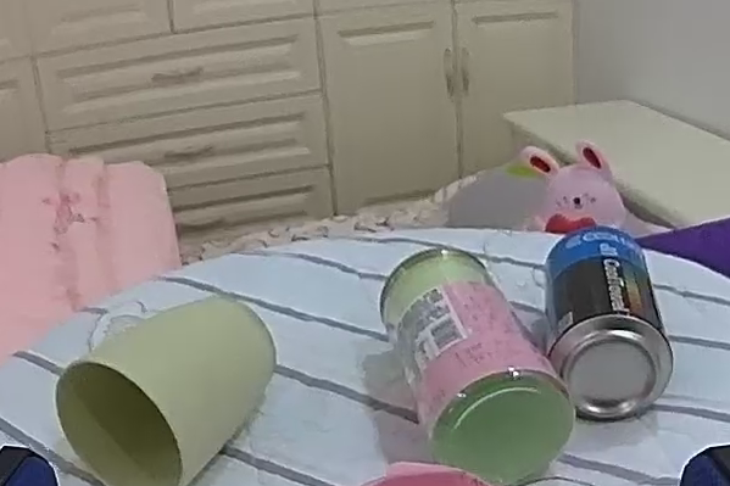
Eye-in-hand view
Q1. To grasp the pale green cup at (x=133, y=422), what opening width is needed? [m] Just the number.
A1. 0.071

Q2. Work out how far the dark can at (x=607, y=345) is from the pale green cup at (x=133, y=422). [m] Just the number.
A2. 0.242

